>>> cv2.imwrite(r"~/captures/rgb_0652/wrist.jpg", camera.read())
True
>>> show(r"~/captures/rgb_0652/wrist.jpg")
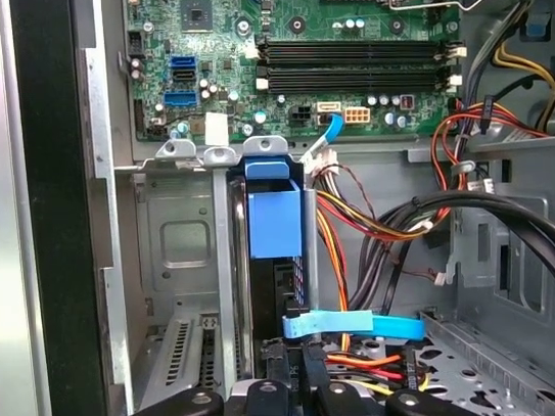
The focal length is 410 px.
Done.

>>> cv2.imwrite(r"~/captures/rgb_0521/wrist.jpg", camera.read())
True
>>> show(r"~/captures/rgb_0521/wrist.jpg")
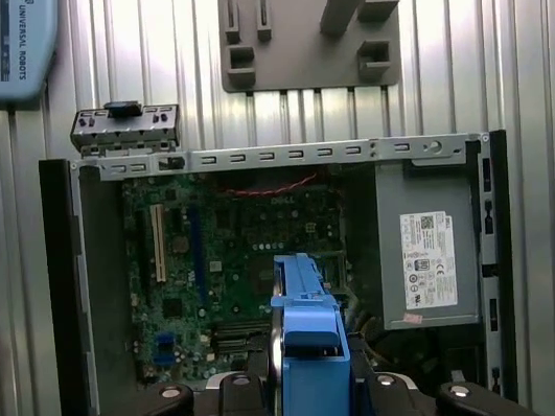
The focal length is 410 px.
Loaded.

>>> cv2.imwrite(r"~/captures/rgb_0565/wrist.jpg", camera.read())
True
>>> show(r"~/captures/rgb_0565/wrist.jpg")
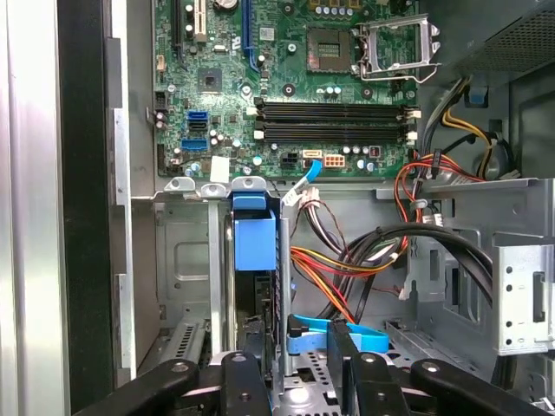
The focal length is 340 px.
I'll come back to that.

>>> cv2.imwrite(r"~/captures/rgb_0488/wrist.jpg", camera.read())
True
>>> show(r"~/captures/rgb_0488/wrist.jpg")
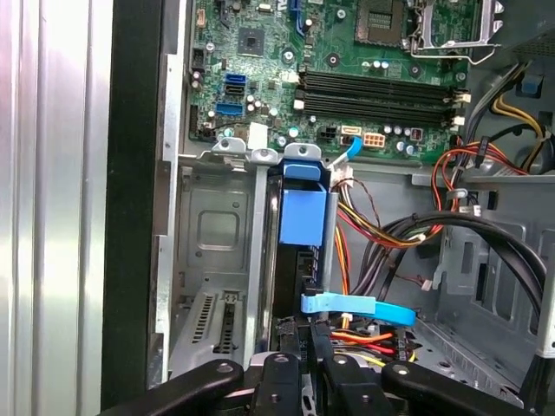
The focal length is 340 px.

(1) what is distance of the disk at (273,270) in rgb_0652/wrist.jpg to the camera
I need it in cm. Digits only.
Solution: 17.0
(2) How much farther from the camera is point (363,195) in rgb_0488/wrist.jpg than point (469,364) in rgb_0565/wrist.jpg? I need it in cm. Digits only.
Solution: 6.0
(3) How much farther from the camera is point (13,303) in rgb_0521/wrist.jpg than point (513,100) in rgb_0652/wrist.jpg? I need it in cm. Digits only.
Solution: 14.5
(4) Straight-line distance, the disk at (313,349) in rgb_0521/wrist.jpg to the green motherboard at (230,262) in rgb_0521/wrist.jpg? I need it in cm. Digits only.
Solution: 34.5
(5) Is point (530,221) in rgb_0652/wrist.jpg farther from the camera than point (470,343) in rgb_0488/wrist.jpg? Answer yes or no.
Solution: no
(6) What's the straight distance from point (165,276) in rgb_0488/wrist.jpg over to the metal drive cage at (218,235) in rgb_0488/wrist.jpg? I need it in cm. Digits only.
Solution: 17.0
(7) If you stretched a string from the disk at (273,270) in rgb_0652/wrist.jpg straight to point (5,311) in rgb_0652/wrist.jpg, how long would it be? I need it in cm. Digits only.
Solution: 25.8
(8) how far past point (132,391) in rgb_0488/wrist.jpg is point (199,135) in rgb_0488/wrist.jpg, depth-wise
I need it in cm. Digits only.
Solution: 15.0
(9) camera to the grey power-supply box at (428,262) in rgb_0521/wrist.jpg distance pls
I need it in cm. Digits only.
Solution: 33.2
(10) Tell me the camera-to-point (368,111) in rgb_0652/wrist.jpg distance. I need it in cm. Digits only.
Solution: 30.6
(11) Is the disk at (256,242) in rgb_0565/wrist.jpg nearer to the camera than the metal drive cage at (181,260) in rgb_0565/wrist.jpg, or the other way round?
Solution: disk
